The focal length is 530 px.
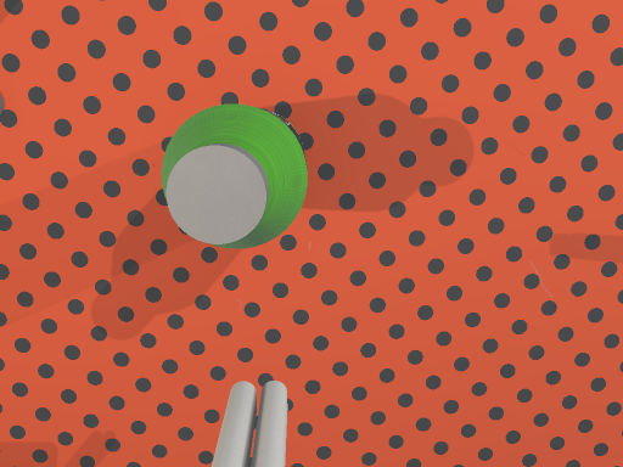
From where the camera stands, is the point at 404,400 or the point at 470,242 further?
the point at 404,400

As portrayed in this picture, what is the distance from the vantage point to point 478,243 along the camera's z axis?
0.321 metres

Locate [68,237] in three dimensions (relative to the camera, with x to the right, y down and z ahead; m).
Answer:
(-0.145, 0.003, 0.315)

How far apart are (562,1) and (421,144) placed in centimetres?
10.8

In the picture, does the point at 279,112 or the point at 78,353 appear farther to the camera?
the point at 78,353

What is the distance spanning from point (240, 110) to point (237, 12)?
123 millimetres

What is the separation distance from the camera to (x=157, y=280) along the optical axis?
1.055 feet

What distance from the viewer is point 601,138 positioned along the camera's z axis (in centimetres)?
30.9

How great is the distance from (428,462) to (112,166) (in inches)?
10.91

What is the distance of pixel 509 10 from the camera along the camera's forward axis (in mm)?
293

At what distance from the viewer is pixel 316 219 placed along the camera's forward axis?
1.036 ft

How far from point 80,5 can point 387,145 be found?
0.186 m

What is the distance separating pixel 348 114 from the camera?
30.3 cm

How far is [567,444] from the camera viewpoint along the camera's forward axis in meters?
0.352

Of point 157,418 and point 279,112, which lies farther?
point 157,418

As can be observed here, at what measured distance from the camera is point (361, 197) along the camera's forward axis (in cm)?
31.4

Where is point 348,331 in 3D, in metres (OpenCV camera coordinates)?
(0.023, 0.061, 0.331)
